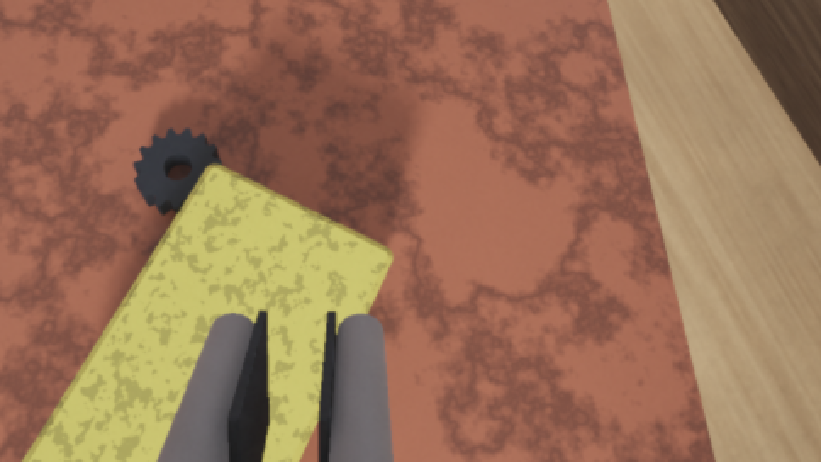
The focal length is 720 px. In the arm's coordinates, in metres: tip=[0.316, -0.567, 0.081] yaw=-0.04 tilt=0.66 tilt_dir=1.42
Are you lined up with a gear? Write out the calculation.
Gear: at (167, 160)
Spot straight below the gripper: (294, 397)
Error right in the image ≈ -0.047 m
Error up in the image ≈ 0.078 m
Image right, in the arm's axes = (cos(yaw), sin(yaw)) = (cos(-0.04), sin(-0.04)) = (0.999, -0.040)
Image up, in the arm's axes = (-sin(yaw), cos(yaw)) = (0.040, 0.999)
Move = error right × image right + error up × image up = -0.047 × (0.999, -0.040) + 0.078 × (0.040, 0.999) = (-0.044, 0.080) m
Target = tip + move = (0.316, -0.567) + (-0.044, 0.080) = (0.272, -0.487) m
Distance to move = √((-0.044)² + 0.080²) = 0.091 m
Lined up (within 0.02 m)? 0.091 ≥ 0.02, so no
